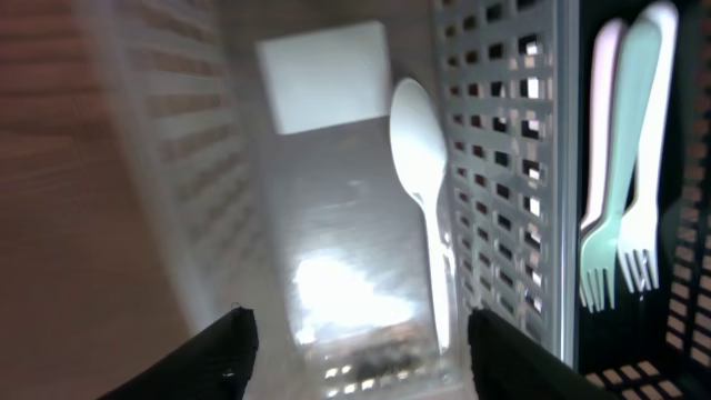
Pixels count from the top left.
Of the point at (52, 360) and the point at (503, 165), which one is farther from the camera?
the point at (52, 360)
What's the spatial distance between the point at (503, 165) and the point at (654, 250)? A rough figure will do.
15 centimetres
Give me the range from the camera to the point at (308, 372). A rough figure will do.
23 centimetres
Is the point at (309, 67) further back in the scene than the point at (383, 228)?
no
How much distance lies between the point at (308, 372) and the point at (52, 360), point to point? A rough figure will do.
15 centimetres
